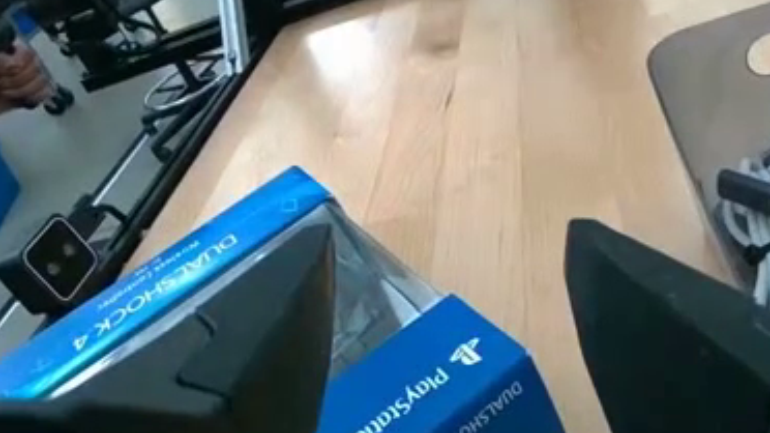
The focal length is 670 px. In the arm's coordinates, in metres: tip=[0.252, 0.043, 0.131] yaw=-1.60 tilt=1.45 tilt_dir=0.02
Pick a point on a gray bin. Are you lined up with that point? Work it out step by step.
Gray bin: pixel (729, 96)
Spot straight below the gripper: below the image
Error right in the image: about 0.121 m
Error up in the image: about 0.234 m
Image right, in the arm's axes = (cos(yaw), sin(yaw)) = (cos(-1.60), sin(-1.60)) = (-0.029, -1.000)
Image up, in the arm's axes = (-sin(yaw), cos(yaw)) = (1.000, -0.029)
Move = error right * image right + error up * image up = 0.121 * (-0.029, -1.000) + 0.234 * (1.000, -0.029) = (0.230, -0.128) m
New position = tip + move = (0.252, 0.043) + (0.230, -0.128) = (0.482, -0.085) m
Length of the move = sqrt(0.230^2 + (-0.128)^2) = 0.263 m
Lined up (within 0.02 m)? 0.263 >= 0.02, so no
